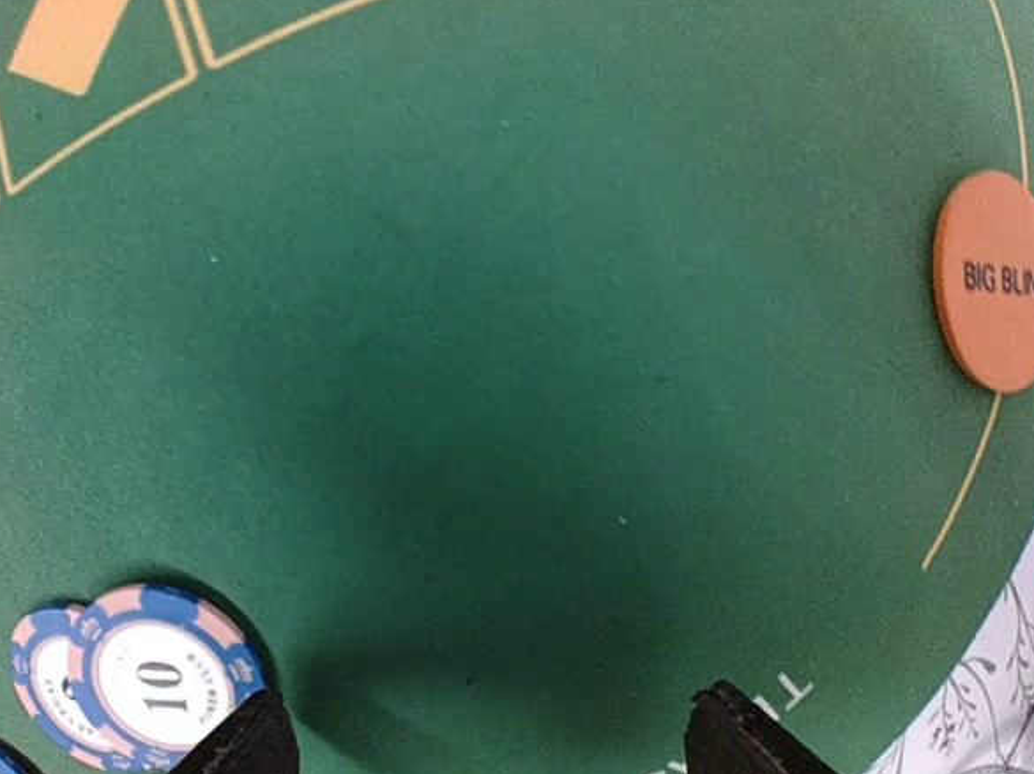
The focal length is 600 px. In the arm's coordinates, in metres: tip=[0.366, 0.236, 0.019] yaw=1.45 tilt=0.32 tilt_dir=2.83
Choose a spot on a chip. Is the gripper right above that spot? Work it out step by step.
Chip: at (159, 665)
Where the gripper would land: (488, 697)
Gap right in the image: about -0.060 m
Gap up in the image: about 0.008 m
Image right, in the arm's axes = (cos(yaw), sin(yaw)) = (cos(1.45), sin(1.45)) = (0.121, 0.993)
Image up, in the arm's axes = (-sin(yaw), cos(yaw)) = (-0.993, 0.121)
Move = gap right * image right + gap up * image up = -0.060 * (0.121, 0.993) + 0.008 * (-0.993, 0.121) = (-0.015, -0.059) m
Target = tip + move = (0.366, 0.236) + (-0.015, -0.059) = (0.351, 0.177) m
Distance to move = sqrt((-0.015)^2 + (-0.059)^2) = 0.061 m
Lined up (within 0.02 m)? 0.061 >= 0.02, so no
